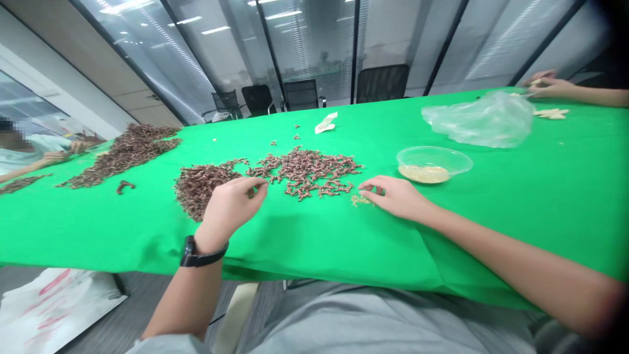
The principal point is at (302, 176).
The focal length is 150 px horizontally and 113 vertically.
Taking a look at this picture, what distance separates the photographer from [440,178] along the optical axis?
365 millimetres

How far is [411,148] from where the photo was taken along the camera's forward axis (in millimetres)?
379

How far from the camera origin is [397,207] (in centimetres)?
26.7

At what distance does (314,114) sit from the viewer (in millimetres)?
937

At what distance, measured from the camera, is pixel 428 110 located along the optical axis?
520 mm

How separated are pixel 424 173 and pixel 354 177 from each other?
0.548 ft

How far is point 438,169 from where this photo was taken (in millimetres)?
398

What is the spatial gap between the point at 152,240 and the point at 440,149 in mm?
718

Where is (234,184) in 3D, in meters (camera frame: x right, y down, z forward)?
(-0.105, 0.017, 0.240)

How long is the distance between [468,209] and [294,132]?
0.69 meters

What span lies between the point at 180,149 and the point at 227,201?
2.834ft

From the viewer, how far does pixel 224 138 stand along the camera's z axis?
2.795 ft

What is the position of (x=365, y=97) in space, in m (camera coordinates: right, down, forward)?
(0.585, -0.969, 1.429)

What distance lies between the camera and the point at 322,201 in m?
0.37

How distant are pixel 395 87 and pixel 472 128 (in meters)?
1.33

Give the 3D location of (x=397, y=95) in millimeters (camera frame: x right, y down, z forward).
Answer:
(890, -1009, 1443)

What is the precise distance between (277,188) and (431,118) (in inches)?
22.82

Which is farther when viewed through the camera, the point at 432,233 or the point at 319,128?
the point at 319,128

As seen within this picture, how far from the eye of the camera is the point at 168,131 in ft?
3.70
